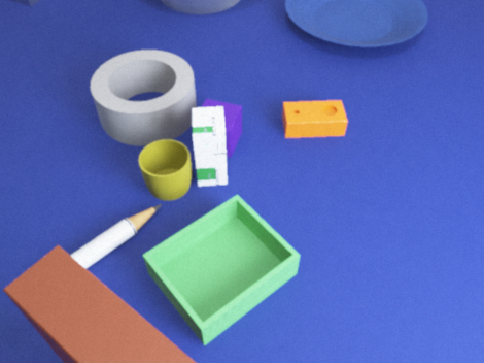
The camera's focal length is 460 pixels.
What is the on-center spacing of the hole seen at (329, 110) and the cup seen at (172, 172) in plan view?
About 20 cm
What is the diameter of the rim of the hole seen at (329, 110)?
About 2 cm
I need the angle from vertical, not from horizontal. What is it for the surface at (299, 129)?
About 0°
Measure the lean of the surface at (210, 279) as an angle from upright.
About 90°
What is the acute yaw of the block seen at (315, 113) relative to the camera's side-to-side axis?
About 3°
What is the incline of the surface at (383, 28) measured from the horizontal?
About 1°
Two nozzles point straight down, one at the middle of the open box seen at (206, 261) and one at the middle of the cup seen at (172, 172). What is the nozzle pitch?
About 12 cm
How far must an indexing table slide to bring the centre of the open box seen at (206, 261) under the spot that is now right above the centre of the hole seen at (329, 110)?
About 23 cm
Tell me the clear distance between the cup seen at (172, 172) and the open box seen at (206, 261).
About 5 cm
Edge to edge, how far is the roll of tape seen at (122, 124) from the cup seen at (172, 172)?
About 4 cm
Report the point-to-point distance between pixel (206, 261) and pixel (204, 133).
About 12 cm
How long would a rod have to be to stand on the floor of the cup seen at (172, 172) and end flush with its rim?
About 4 cm
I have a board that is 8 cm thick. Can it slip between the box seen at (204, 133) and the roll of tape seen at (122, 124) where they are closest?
No
